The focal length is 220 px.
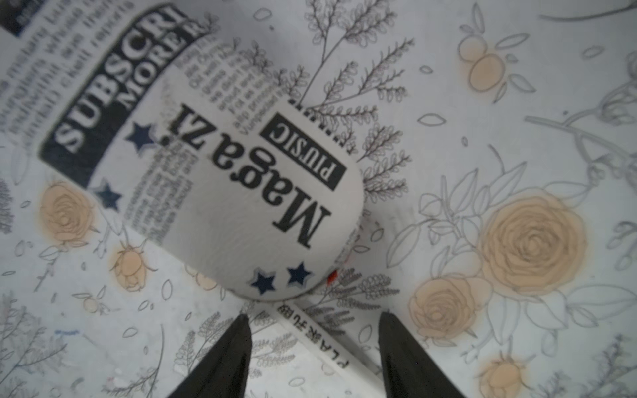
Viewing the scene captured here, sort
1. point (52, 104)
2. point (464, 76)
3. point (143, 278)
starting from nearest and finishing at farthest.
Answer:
point (52, 104) < point (464, 76) < point (143, 278)

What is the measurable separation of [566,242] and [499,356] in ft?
0.167

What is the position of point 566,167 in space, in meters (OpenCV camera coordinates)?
(0.095, -0.011, 0.084)

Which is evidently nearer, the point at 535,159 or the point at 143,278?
the point at 535,159

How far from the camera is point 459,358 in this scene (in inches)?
3.77

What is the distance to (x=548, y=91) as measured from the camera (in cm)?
8.2

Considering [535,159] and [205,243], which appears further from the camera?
[535,159]

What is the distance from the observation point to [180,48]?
6.4 centimetres

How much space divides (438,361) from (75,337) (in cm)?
17.7

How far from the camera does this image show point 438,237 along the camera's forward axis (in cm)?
9.1

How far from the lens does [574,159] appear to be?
84 mm

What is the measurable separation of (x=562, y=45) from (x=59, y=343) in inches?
10.04

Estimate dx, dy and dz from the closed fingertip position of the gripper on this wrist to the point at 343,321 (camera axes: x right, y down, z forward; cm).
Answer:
(1.2, 0.0, 0.4)

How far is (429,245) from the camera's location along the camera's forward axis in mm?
92

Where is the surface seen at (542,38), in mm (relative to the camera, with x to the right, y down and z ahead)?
(83, -54, 81)

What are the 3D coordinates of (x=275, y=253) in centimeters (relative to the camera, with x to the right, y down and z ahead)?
(-1.2, 1.5, 6.6)

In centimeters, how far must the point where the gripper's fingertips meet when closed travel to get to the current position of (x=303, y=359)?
2.1

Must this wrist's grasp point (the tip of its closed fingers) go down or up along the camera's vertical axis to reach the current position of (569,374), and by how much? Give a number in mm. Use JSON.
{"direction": "down", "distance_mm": 17}

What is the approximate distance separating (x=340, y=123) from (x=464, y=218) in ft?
0.200

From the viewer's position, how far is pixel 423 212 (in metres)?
0.091

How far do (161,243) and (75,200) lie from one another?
8.0 cm

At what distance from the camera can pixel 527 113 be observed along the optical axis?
0.084 meters

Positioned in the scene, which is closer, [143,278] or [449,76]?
[449,76]

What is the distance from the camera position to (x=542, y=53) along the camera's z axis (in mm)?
81

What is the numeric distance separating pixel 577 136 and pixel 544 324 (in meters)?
0.070

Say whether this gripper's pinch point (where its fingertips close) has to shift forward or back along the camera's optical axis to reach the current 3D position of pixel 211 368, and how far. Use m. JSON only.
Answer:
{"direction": "back", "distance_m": 0.031}

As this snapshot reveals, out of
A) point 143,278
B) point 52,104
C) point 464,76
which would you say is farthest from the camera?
point 143,278
